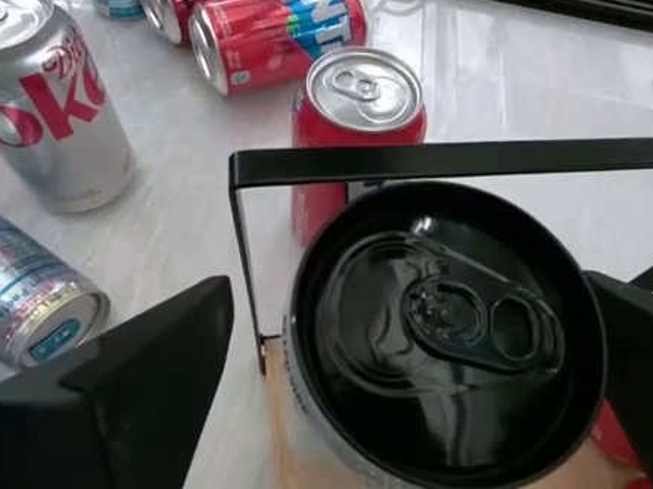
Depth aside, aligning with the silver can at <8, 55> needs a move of 0.160 m left and 0.052 m up.
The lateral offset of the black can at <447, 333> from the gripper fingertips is 0.007 m right.
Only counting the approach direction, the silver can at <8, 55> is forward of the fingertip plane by 0.122 m.
